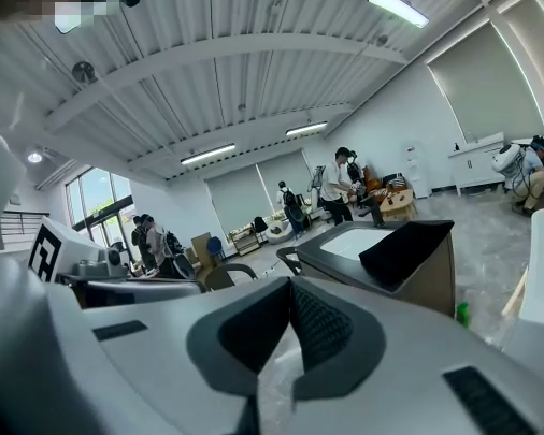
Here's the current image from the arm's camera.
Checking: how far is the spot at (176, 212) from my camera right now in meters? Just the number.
4.76

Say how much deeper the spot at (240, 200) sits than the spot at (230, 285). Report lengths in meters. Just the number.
3.40

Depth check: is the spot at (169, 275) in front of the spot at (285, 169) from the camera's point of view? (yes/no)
Yes.

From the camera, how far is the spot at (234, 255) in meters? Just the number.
5.05

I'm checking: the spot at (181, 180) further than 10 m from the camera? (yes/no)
No.

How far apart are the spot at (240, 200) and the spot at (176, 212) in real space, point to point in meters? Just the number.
2.04

